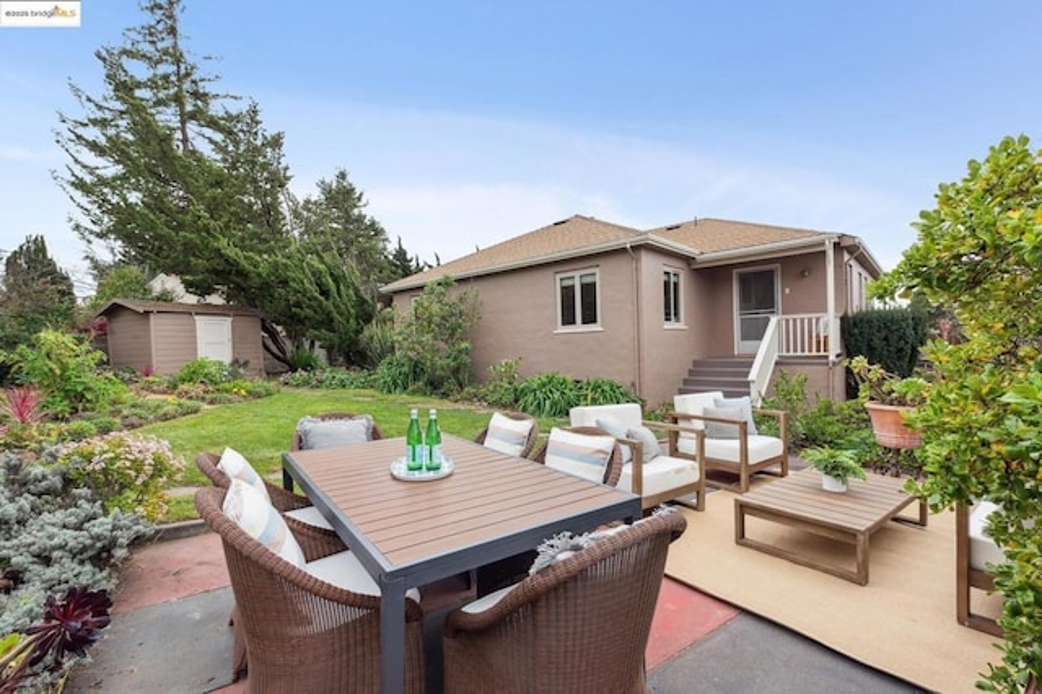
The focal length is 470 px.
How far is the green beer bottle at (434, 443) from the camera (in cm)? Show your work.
Edge pixels: (432, 408), (433, 471)
True size ≈ 37.8 cm
Size in the image = √((433 − 432)² + (471 − 408)²) = 63 px
Distance from the camera = focal length × true size / size in the image = 470 × 37.8 / 63 = 282.0 cm
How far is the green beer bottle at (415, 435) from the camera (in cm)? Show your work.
Edge pixels: (415, 408), (414, 471)
True size ≈ 37.3 cm
Size in the image = √((415 − 414)² + (471 − 408)²) = 63 px
Distance from the camera = focal length × true size / size in the image = 470 × 37.3 / 63 = 278.3 cm
